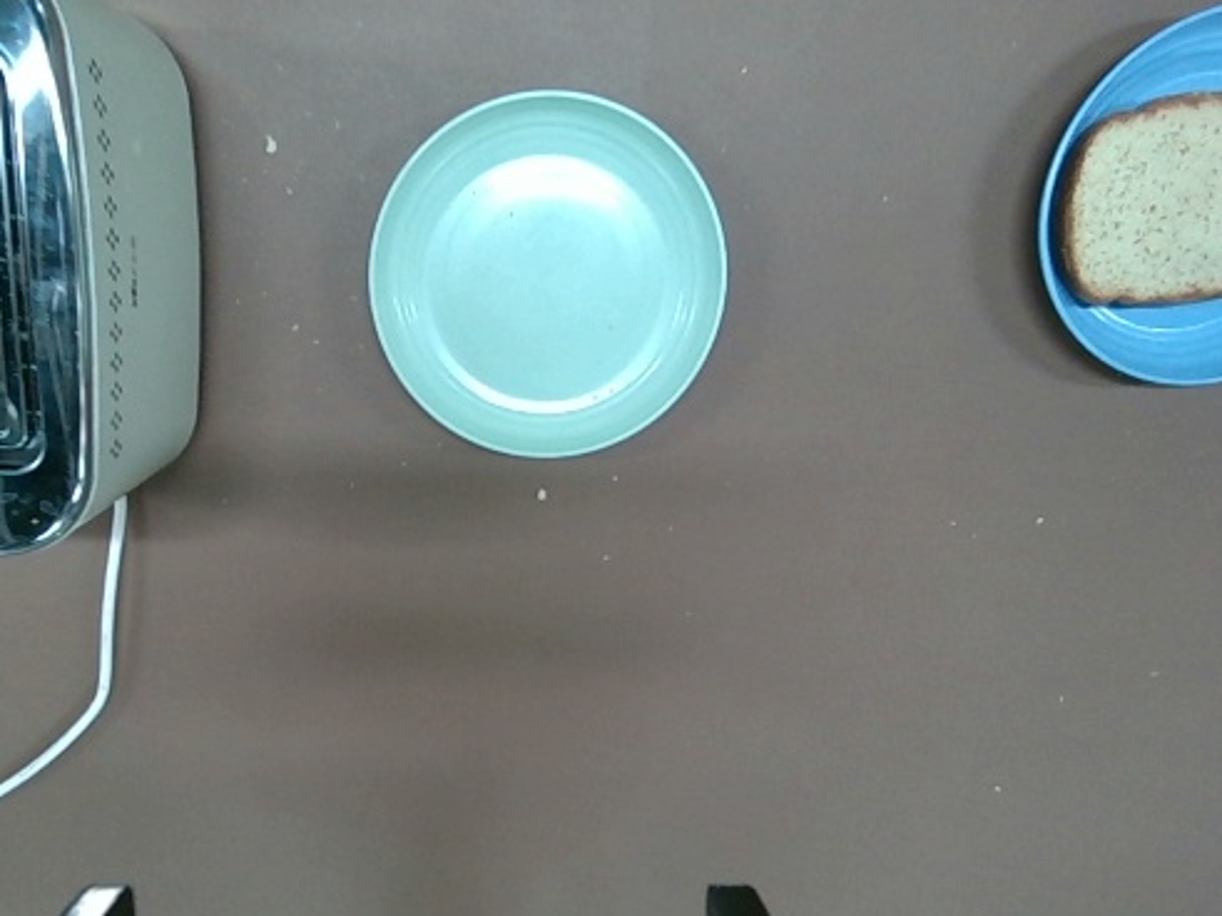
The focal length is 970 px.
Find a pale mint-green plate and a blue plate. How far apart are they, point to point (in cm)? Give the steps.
Pale mint-green plate: at (546, 270), depth ≈ 55.2 cm
Blue plate: at (1220, 46), depth ≈ 51.1 cm
Gap in the image plane ≈ 37.4 cm
Depth gap = 55.2 − 51.1 = 4.1 cm
Total distance = √(gap in the image plane² + depth gap²) = √(37.4² + 4.1²) = 37.6 cm
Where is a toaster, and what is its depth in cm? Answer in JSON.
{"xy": [21, 113], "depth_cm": 36.7}
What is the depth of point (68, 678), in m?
0.639
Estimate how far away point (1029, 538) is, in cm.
60.7
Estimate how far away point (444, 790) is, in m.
0.664
